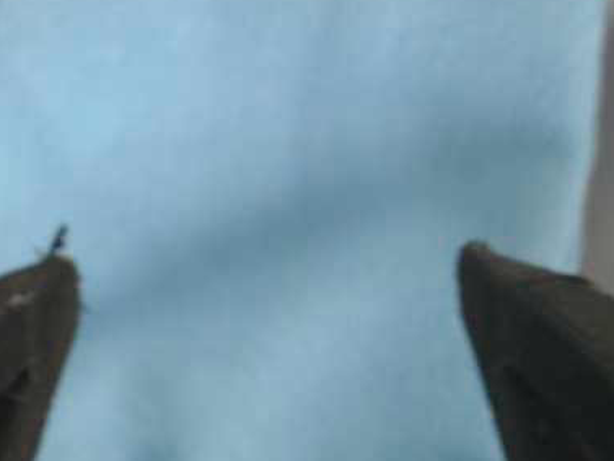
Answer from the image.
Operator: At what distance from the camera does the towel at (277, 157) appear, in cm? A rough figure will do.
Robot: 22 centimetres
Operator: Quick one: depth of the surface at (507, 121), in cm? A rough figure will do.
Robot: 22 centimetres
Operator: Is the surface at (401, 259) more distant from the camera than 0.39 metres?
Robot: no
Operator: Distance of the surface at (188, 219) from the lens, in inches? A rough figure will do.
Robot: 9 inches
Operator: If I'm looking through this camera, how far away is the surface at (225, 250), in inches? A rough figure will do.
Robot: 9 inches
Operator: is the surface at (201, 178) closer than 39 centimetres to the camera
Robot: yes
